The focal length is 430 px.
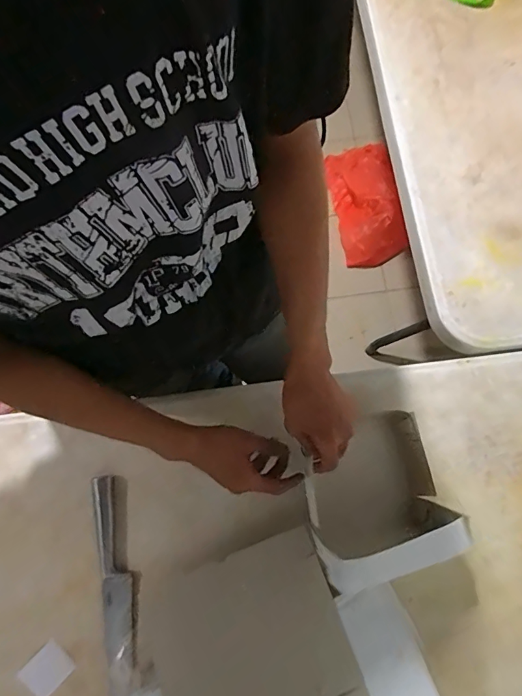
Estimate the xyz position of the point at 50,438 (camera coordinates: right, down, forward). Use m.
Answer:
(-0.315, 0.135, 0.647)

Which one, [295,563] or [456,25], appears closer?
[295,563]

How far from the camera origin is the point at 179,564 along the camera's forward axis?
2.009 ft

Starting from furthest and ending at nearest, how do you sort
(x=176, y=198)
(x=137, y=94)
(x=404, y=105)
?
(x=404, y=105) → (x=176, y=198) → (x=137, y=94)

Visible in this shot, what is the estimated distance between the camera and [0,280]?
0.295 metres

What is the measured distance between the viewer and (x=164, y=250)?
0.335m

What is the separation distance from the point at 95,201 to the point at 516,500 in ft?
2.241

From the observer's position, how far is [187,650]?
56.4 centimetres

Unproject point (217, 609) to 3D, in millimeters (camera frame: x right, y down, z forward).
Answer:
(-59, 359, 594)

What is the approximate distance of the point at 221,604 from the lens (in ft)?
1.961

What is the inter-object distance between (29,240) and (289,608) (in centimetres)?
57.6

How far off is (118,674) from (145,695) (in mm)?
44

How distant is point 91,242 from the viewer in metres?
0.276

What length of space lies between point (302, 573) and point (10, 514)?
0.431 metres

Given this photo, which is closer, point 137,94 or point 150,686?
point 137,94

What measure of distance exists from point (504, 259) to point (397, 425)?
329mm

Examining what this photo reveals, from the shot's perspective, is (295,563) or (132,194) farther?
(295,563)

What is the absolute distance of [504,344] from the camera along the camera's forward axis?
663 mm

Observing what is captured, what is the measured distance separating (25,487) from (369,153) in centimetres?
127.2

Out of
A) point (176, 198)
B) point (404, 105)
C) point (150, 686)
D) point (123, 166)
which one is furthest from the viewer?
point (404, 105)

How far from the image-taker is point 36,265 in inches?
11.24

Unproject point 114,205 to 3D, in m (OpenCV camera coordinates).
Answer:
(-0.092, -0.089, 0.270)

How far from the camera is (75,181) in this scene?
0.235 meters
